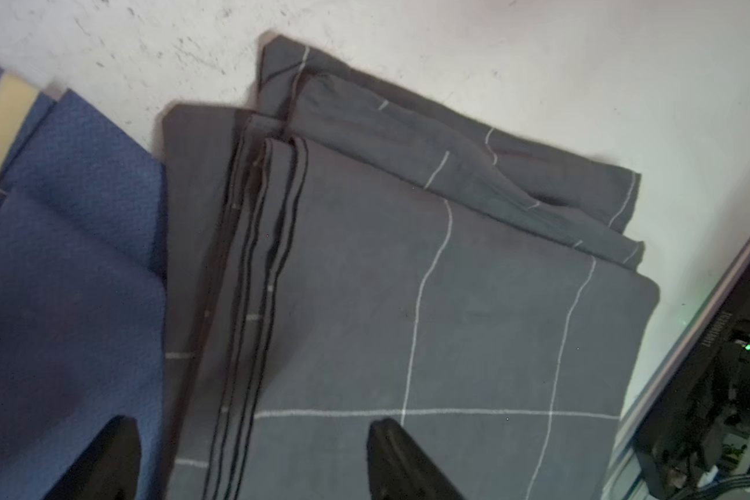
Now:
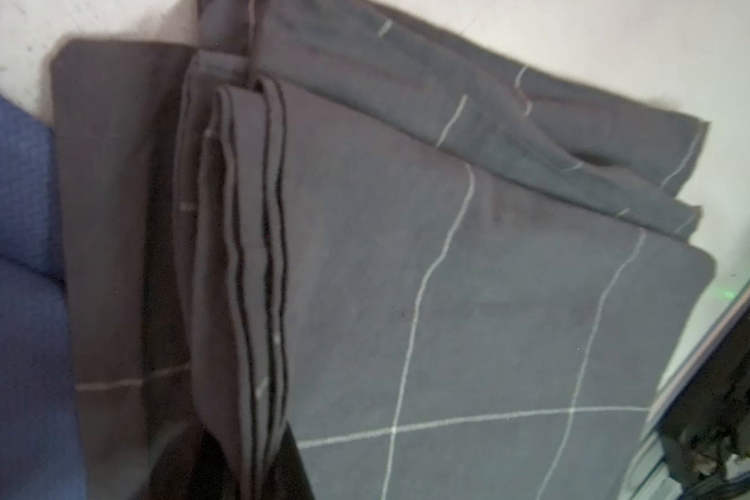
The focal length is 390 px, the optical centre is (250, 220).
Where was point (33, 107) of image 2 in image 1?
[148, 148]
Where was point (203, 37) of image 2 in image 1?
[260, 104]
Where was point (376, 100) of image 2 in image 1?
[382, 149]
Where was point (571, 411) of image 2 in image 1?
[549, 414]
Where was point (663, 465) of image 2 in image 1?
[642, 482]
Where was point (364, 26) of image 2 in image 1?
[368, 104]
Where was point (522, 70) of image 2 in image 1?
[490, 131]
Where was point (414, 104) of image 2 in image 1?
[410, 152]
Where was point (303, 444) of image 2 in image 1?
[333, 413]
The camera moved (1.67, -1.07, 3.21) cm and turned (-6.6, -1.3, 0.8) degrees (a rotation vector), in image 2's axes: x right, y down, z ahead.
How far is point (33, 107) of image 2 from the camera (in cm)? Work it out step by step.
In image 1: (148, 148)
Lens distortion: small
With the camera's turn undone = (148, 148) rotated by (6.6, 1.3, -0.8) degrees = (153, 102)
Parallax in x = 153 - 33 = 120 px
Pixels from centre = 153 - 250 = -97 px
Depth = (focal length * move right - pixels from centre * move ahead) / parallax = (390 * 1.67 - (-97) * 3.21) / 120 = (651.3 - (-311.37)) / 120 = 962.67 / 120 = 8.0 cm
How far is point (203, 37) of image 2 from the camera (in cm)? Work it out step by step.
In image 1: (260, 104)
Lens distortion: small, but non-square pixels can throw off triangulation
Depth: about 8.9 cm
